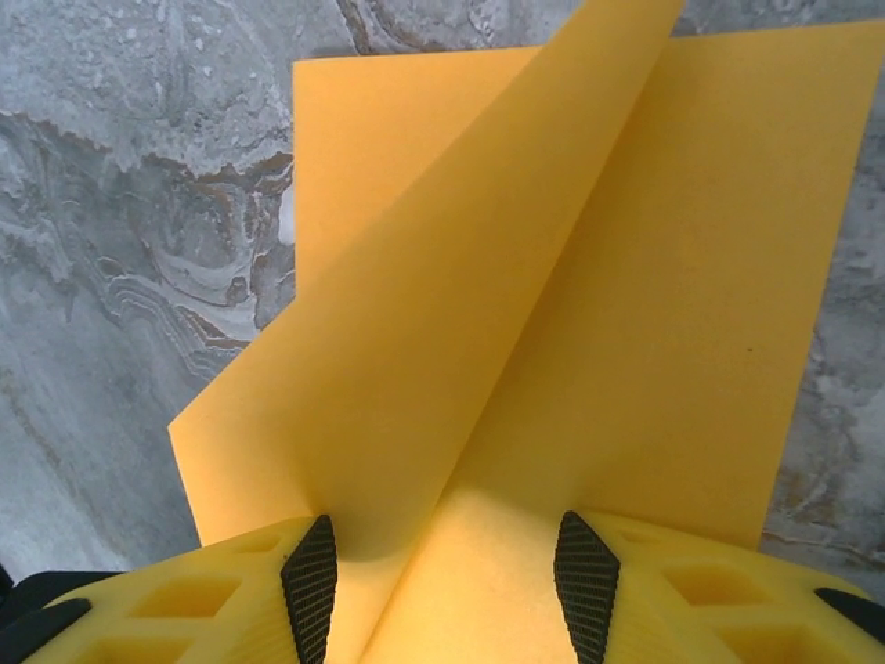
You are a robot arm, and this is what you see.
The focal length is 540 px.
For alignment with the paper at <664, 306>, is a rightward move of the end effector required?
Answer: Yes.
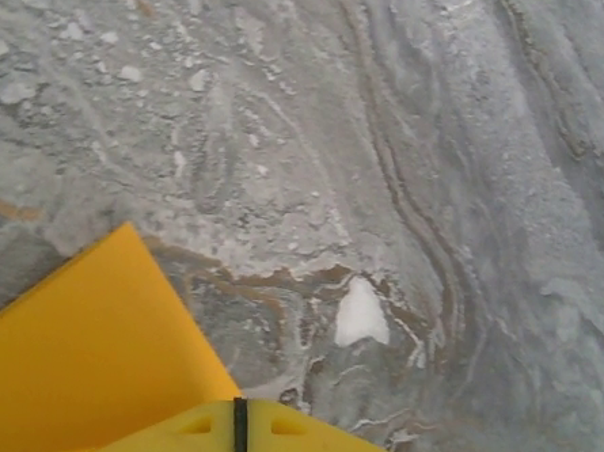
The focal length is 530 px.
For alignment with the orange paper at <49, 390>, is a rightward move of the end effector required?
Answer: No.
